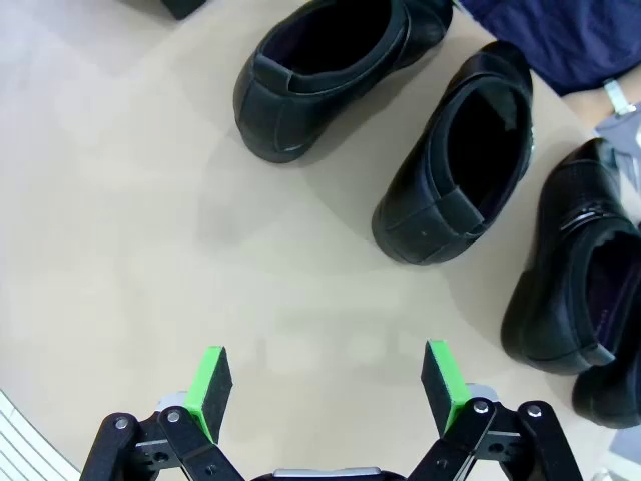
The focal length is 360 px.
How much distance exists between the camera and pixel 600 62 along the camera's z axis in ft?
1.088

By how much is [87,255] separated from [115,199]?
0.158 ft

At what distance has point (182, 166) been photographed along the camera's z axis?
0.864 ft

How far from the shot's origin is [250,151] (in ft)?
0.887

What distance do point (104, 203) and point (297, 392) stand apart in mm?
206

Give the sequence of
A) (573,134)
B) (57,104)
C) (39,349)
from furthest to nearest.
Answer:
(573,134), (57,104), (39,349)

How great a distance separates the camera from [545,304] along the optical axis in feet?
0.763

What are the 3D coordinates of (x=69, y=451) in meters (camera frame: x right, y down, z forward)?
(-0.204, 0.166, 0.212)

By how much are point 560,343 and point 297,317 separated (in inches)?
7.68

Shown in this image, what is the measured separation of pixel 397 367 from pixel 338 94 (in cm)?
19.8

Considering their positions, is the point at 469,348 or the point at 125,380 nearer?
the point at 125,380

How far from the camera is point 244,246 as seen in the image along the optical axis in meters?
0.262

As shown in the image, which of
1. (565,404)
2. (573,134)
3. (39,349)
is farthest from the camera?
(573,134)

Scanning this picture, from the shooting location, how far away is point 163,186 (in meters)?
0.259

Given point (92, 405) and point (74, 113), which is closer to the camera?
point (92, 405)

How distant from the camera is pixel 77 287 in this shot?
23.6 centimetres

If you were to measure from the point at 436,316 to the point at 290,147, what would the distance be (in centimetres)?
16.9

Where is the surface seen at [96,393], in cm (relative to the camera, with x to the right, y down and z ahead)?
(-17.0, 11.1, 22.6)

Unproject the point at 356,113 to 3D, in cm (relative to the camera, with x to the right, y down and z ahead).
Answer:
(3.0, -11.2, 29.1)

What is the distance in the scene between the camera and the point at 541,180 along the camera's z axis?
0.315 metres

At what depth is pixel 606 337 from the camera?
0.208m

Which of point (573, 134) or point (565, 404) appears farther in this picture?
point (573, 134)

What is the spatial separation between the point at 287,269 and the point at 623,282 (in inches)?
10.78
